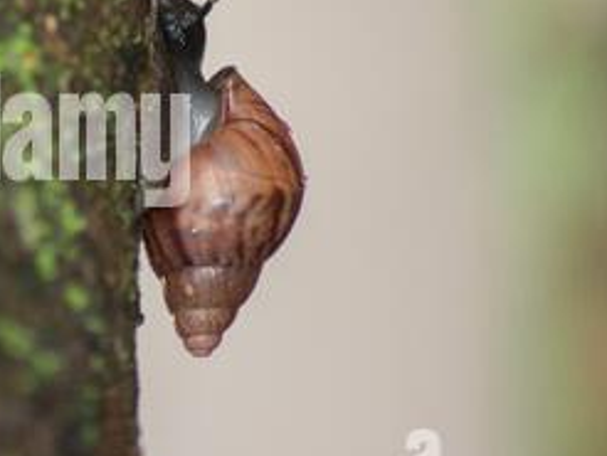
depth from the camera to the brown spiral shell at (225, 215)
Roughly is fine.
616 mm from the camera.

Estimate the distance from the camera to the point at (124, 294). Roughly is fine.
The camera is 550 mm from the point at (124, 294).

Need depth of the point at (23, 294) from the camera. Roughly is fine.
It's 530 mm away.

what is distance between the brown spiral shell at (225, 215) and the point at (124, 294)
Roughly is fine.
I'd say 72 mm.

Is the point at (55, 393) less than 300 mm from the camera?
no

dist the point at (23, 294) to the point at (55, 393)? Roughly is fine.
Estimated: 21 mm.

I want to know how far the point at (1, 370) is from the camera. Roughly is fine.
524 mm.

